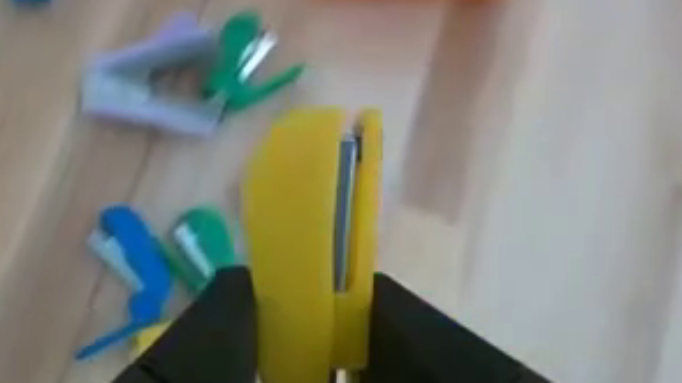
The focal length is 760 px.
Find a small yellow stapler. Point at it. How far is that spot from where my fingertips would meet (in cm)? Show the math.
Where the fingertips would meet: at (307, 300), depth ≈ 10.9 cm
Small yellow stapler: at (307, 226), depth ≈ 9.3 cm
Ahead = object depth - fingertip depth = 9.3 - 10.9 = -1.6 cm
Right of the fingertips ≈ -0.2 cm
Down from the fingertips ≈ -1.2 cm
Distance = sqrt(ahead^2 + right^2 + down^2) = sqrt((-1.6)^2 + (-0.2)^2 + (-1.2)^2) = 2.0 cm
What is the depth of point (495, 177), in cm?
32.0
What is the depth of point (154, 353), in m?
0.078
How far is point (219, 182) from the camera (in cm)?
30.0
